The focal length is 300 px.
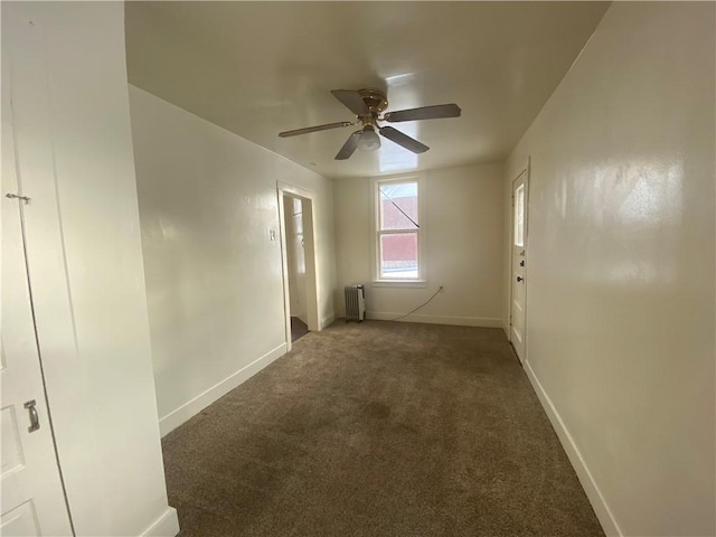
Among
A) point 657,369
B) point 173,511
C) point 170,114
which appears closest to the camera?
point 657,369

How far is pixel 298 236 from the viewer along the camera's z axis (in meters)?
5.18

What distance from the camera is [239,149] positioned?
2836 millimetres

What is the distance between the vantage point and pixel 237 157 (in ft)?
9.22

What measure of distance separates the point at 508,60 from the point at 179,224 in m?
2.45

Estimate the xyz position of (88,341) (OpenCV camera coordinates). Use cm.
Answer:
(-98, 27, 108)

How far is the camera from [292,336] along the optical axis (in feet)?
14.1

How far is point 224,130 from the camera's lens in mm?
2645

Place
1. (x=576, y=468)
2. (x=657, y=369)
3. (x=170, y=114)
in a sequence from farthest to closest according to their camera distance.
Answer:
(x=170, y=114)
(x=576, y=468)
(x=657, y=369)

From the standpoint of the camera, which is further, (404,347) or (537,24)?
(404,347)

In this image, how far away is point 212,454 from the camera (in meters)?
1.91

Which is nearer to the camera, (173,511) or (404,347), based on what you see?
(173,511)

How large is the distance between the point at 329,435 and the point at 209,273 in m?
1.62

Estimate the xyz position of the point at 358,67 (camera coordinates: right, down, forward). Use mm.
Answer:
(3, -1173, 1730)

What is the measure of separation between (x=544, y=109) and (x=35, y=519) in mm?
3487

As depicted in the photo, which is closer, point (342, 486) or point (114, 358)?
point (114, 358)

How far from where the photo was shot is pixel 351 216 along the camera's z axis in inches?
193

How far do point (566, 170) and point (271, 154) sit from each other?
9.10ft

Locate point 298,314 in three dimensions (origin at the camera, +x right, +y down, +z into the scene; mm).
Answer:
(-1114, 864, 5516)

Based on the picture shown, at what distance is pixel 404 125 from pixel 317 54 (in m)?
1.21

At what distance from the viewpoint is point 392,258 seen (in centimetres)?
491

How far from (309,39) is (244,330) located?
2.44 metres

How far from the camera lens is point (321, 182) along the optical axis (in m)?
4.56
